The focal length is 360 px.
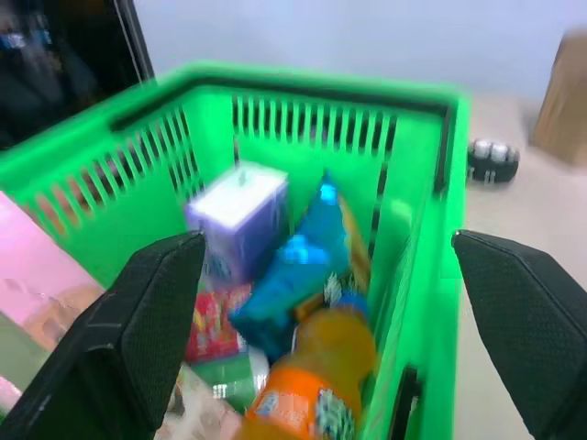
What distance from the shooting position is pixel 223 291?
0.283m

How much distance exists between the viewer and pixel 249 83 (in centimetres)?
28.4

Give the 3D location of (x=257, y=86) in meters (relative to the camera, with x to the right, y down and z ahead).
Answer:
(-0.029, -0.105, 0.282)

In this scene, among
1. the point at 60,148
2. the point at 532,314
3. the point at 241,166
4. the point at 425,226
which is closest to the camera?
the point at 532,314

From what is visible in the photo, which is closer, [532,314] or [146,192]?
[532,314]

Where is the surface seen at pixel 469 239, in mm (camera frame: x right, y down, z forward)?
(47, 5, 96)

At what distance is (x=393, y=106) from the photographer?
9.95 inches

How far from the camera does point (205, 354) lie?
239 mm

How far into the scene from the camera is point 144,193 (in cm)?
28.8

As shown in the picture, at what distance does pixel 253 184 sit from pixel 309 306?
0.382 ft

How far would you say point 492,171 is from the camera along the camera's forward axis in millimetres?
416

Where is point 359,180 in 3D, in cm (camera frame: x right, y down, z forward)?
(5.2, -3.3, 28.9)

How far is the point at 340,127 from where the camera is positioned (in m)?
0.274

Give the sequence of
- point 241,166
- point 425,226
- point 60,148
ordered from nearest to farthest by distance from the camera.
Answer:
point 425,226
point 60,148
point 241,166

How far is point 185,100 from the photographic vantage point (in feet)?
0.978

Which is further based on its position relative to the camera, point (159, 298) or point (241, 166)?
point (241, 166)

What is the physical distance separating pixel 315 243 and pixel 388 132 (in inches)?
3.88

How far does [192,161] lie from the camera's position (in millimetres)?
323

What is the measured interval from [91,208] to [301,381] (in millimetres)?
185

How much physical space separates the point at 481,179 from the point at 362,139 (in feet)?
0.770

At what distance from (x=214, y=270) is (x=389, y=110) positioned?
18.1 centimetres

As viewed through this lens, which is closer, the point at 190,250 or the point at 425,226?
the point at 190,250

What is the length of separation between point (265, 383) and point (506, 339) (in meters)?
0.122
